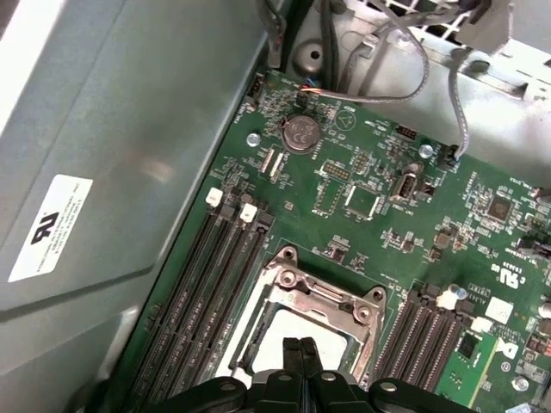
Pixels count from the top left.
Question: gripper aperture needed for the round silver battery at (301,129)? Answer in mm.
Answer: 22 millimeters

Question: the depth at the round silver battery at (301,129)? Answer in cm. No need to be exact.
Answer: 19 centimeters

